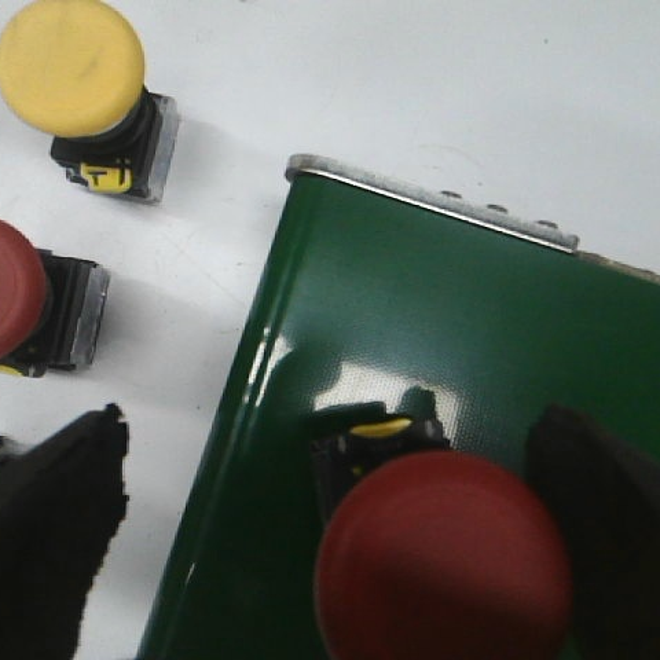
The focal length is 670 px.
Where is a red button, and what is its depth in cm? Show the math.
Position in the image: (442, 569)
Edge pixels: (318, 555), (565, 555)
Span in pixels = 565 - 318 = 247 px
Real span ~ 3.4 cm
Distance from the camera = focal length * real span / span in pixels = 670 * 3.4 / 247 = 9.2 cm
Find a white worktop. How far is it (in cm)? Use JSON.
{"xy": [469, 83], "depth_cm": 26.2}
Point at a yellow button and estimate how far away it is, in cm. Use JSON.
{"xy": [85, 83], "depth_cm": 17.6}
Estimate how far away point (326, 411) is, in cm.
17.4
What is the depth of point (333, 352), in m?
0.176
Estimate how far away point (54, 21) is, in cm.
17.6
